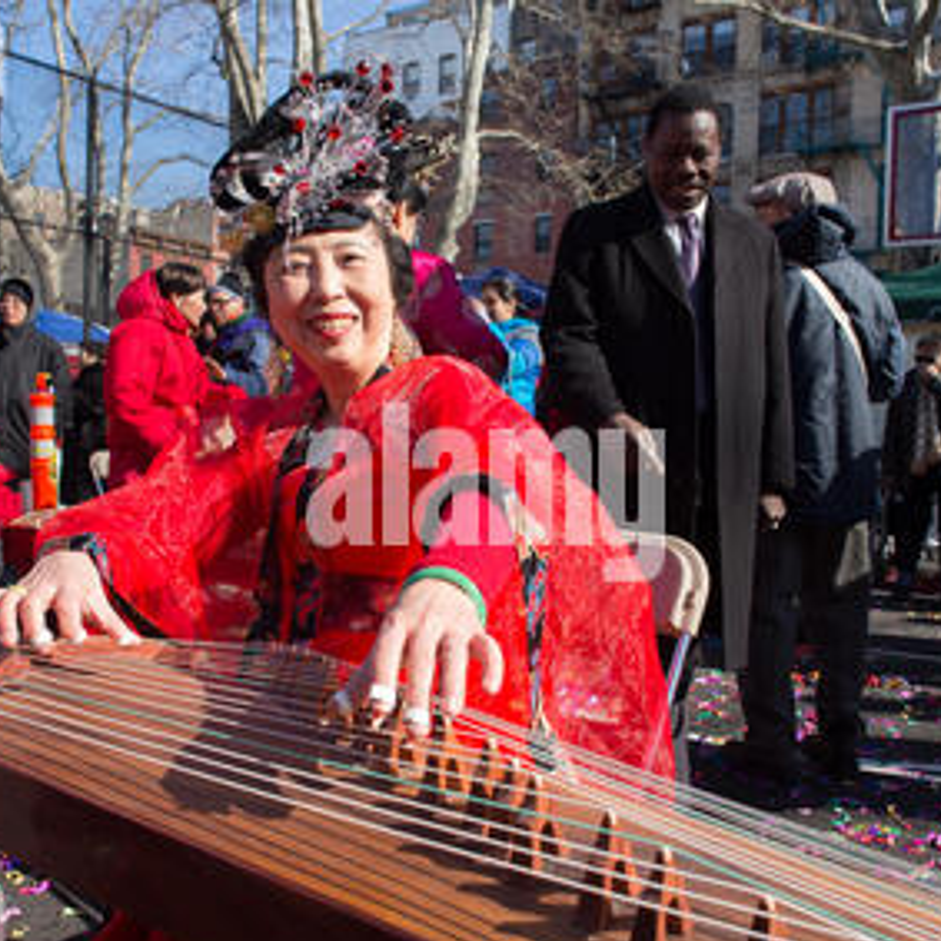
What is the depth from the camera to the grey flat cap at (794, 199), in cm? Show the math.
Edges: (751, 208), (833, 182)
Real span parallel to the image plane ≈ 29.8 cm
Span in pixels = √((833 - 751)² + (208 - 182)²) = 86 px
Focal length ≈ 1030 px
Depth = focal length × real span / span in pixels = 1030 × 29.8 / 86 = 356.9 cm
